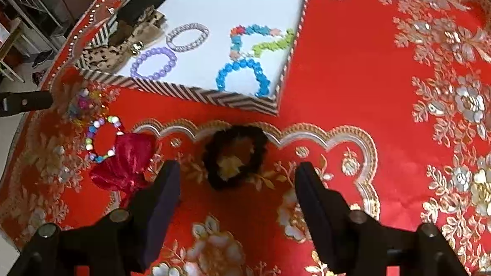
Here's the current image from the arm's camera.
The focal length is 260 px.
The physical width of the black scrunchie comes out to 6.5 cm.
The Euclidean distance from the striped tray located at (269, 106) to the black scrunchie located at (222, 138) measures 5.8 cm.
